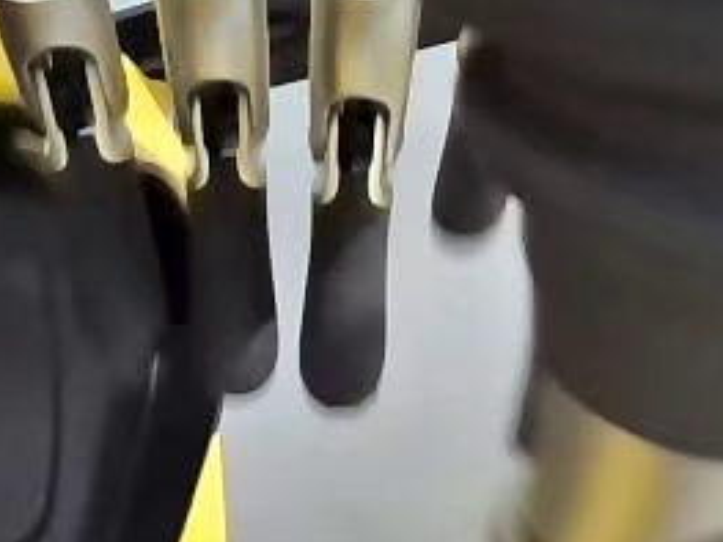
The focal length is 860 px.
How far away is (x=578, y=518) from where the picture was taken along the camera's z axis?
5.52 inches

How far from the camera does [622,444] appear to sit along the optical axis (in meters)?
0.113

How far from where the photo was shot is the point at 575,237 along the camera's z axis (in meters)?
0.091

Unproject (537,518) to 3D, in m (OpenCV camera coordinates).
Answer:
(0.030, 0.043, 0.151)

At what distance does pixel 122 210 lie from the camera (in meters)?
0.210

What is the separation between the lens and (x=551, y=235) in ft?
0.301

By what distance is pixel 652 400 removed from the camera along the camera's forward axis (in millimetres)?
107

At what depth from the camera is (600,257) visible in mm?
91

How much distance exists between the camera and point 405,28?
143mm

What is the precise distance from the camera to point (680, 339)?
0.319 ft

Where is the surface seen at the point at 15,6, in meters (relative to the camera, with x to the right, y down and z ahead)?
(-0.053, -0.040, 0.130)

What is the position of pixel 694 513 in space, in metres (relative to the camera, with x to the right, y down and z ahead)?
(0.044, 0.033, 0.120)
